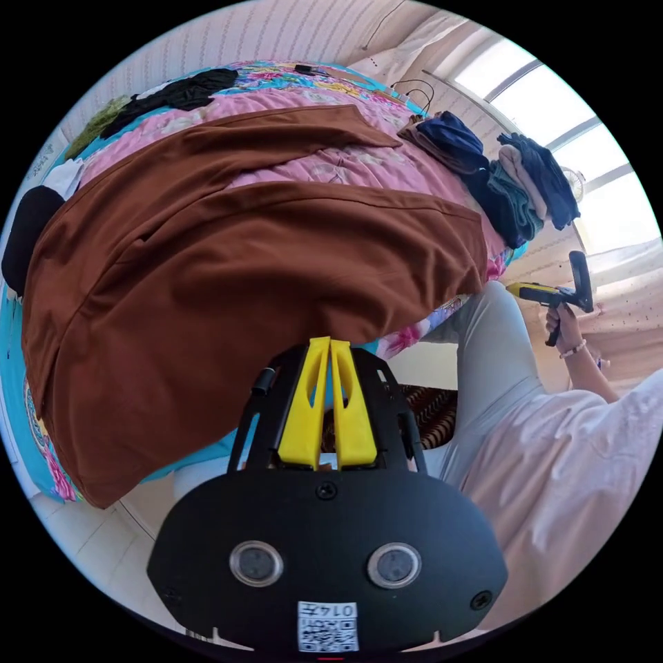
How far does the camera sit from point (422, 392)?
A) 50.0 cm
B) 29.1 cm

A) 50.0 cm

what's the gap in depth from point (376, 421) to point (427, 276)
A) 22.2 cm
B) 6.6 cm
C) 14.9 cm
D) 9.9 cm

A) 22.2 cm

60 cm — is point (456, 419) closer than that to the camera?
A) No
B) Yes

B) Yes

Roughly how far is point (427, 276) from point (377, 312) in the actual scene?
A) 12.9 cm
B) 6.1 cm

A) 12.9 cm

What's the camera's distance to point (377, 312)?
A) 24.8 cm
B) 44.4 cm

A) 24.8 cm

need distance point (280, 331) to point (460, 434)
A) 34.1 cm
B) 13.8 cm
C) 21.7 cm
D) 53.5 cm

A) 34.1 cm

